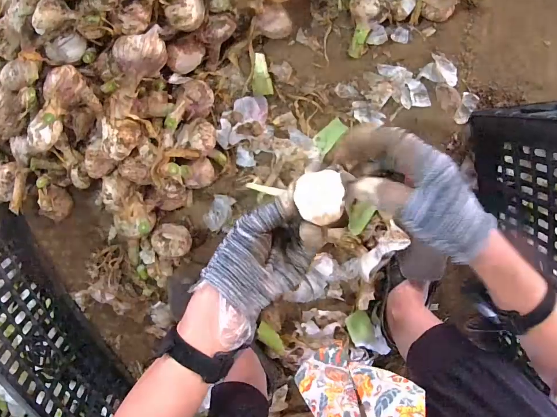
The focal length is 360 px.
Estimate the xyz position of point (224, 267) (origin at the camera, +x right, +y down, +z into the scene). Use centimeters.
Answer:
(-4.6, 4.9, 29.3)

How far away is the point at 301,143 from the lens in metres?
0.465

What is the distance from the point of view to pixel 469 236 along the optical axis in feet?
0.820

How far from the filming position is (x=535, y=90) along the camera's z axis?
1.500 feet

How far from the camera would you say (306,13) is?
16.48 inches

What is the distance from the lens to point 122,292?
0.515 meters

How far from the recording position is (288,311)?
532mm

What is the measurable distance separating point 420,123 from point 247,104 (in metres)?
0.244

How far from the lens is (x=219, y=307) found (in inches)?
11.38

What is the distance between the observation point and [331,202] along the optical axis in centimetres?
27.6

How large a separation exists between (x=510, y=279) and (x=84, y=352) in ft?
1.959

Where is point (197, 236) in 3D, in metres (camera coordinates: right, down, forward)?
(-0.115, 0.040, 0.496)

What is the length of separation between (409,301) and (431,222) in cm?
23.4

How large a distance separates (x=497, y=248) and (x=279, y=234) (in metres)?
0.194

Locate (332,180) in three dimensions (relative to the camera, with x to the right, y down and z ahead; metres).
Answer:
(0.042, -0.022, 0.278)

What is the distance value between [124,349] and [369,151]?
0.528 meters

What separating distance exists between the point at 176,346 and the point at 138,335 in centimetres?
30.3

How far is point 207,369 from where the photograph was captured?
28.9 cm

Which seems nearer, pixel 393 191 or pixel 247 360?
pixel 393 191
